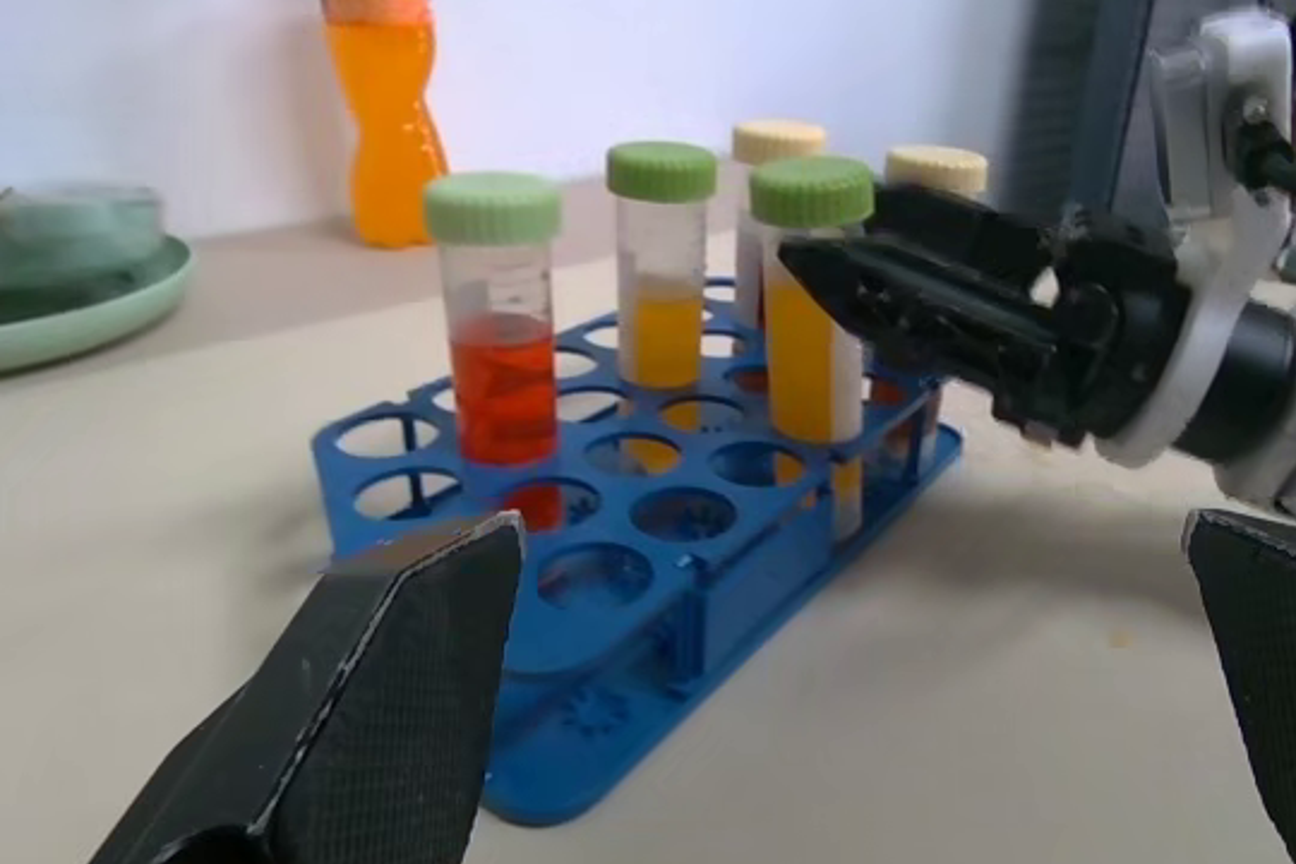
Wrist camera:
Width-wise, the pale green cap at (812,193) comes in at 0.032 m.
